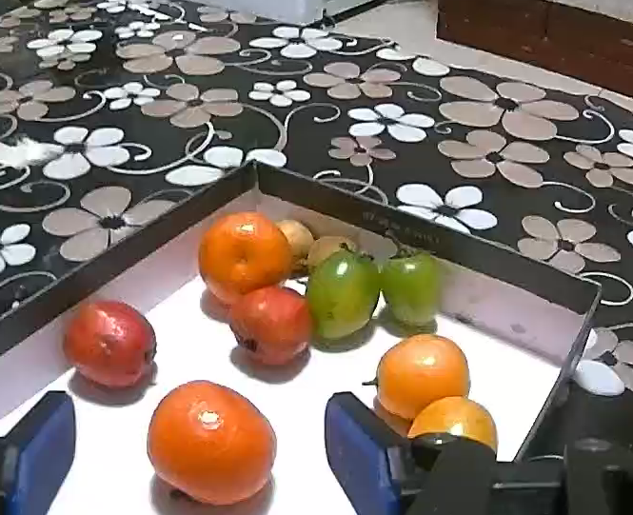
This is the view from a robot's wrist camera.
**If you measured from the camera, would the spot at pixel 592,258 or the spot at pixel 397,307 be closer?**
The spot at pixel 397,307

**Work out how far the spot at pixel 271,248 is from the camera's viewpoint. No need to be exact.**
0.29m

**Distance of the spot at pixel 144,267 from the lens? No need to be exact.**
0.29m

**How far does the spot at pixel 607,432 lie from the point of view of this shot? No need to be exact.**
0.26m

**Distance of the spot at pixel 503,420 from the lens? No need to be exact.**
0.26m

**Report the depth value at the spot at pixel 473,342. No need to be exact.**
0.29m

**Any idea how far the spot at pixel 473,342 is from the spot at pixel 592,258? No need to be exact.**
0.10m

